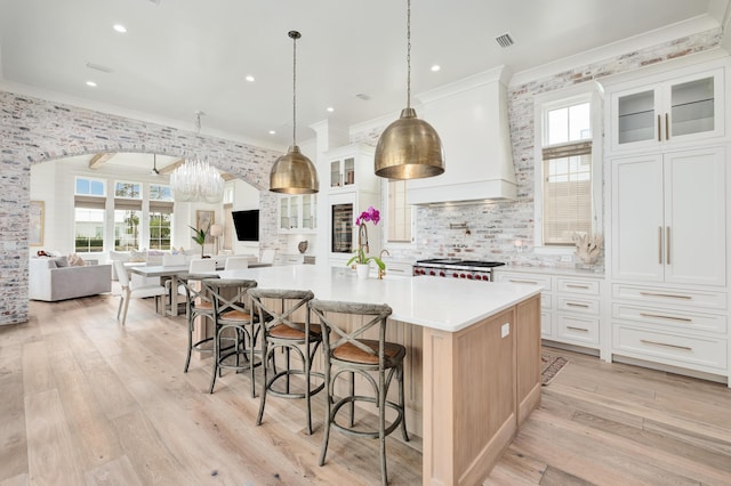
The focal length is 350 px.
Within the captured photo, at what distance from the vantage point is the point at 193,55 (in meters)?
3.90

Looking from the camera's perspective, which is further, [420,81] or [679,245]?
[420,81]

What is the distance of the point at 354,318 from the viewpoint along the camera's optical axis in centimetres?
252

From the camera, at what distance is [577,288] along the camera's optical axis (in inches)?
143

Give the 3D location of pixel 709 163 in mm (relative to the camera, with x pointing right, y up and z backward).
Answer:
(2954, 681, -2975)

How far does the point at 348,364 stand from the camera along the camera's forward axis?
1.85 m

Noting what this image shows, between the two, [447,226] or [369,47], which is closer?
[369,47]

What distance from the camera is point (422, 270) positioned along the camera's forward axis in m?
4.63

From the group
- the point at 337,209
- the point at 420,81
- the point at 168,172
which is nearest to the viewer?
the point at 420,81

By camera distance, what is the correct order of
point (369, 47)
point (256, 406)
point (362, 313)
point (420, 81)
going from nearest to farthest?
1. point (362, 313)
2. point (256, 406)
3. point (369, 47)
4. point (420, 81)

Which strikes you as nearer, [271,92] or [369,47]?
[369,47]

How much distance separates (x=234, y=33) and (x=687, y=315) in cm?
500

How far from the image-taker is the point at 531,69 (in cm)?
420

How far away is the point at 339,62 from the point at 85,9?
7.90 feet

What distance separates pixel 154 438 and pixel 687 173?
4630mm

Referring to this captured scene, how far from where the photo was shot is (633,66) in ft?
12.1

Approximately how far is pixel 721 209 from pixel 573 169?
140cm

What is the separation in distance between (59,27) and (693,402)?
255 inches

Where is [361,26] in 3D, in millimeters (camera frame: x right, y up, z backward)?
(-39, 2099, -3363)

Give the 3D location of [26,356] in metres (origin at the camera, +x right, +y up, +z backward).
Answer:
(-3.49, -1.17, -3.57)

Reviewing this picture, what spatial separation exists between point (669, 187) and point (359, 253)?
288 centimetres

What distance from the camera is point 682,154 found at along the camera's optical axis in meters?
3.08

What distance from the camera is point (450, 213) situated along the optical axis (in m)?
5.05
